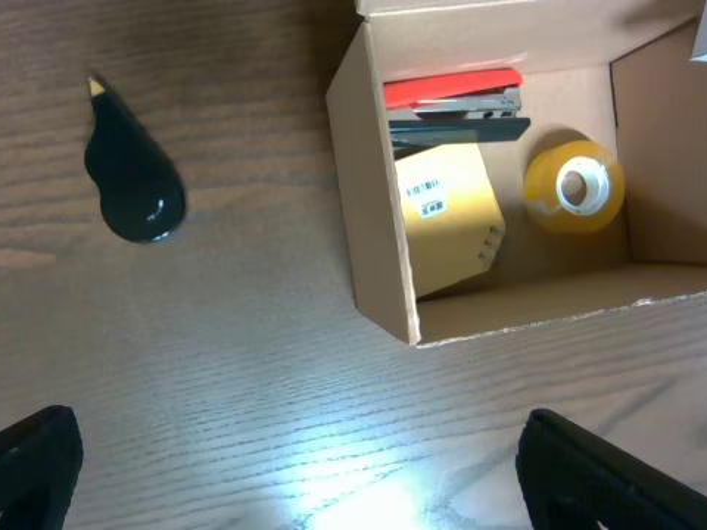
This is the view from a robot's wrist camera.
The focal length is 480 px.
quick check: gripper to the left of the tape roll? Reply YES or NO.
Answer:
YES.
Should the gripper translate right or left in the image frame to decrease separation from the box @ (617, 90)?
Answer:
Right.
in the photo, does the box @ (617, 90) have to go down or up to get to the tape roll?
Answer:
Down.
